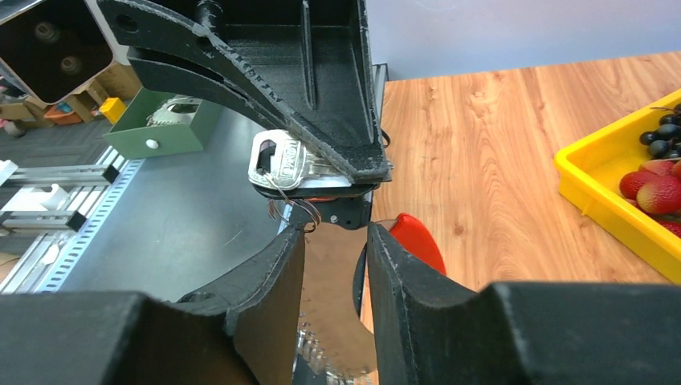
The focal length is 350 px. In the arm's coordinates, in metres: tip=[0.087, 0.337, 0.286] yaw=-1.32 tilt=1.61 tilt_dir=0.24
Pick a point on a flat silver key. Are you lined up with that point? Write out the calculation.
Flat silver key: pixel (277, 164)
Going straight down, the gripper lands at: (323, 232)
Gap right in the picture: about -0.008 m
Gap up in the picture: about 0.004 m
Picture right, in the arm's axes = (cos(yaw), sin(yaw)) = (cos(-1.32), sin(-1.32)) = (0.248, -0.969)
Picture up, in the arm's axes = (-sin(yaw), cos(yaw)) = (0.969, 0.248)
Move = gap right * picture right + gap up * picture up = -0.008 * (0.248, -0.969) + 0.004 * (0.969, 0.248) = (0.002, 0.009) m
Goal = tip + move = (0.087, 0.337) + (0.002, 0.009) = (0.089, 0.346) m
Distance to move = sqrt(0.002^2 + 0.009^2) = 0.009 m
Lined up (within 0.02 m)? 0.009 < 0.02, so yes
